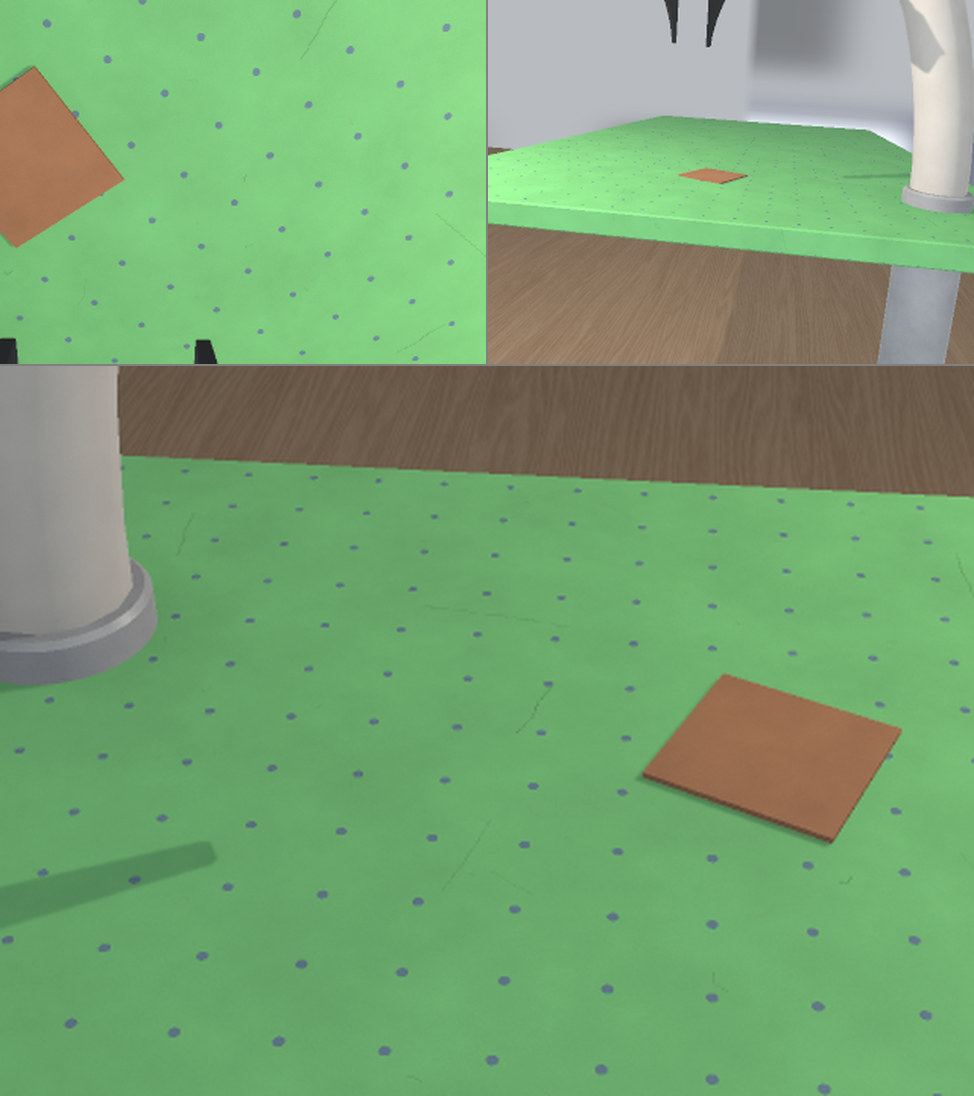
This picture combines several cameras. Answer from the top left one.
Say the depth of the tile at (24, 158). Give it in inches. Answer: Around 12.8 inches.
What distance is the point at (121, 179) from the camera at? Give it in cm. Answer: 34.1 centimetres.
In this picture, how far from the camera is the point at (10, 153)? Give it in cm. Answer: Estimated at 32.3 centimetres.
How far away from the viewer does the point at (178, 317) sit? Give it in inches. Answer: 15.5 inches.
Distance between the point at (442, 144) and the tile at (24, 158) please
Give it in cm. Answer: Close to 23.5 centimetres.
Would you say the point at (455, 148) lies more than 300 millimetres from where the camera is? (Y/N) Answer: Y
